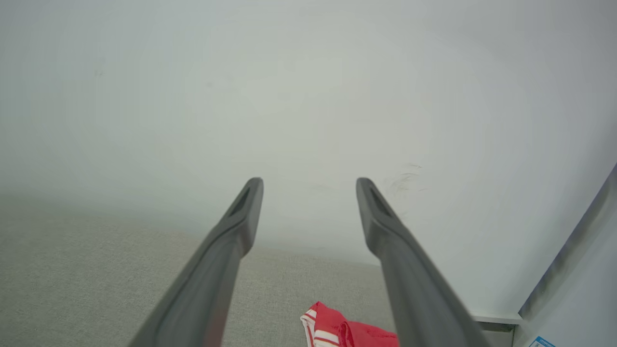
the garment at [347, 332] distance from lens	27.3 cm.
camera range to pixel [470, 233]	62.4 cm.
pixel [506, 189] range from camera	57.9 cm.
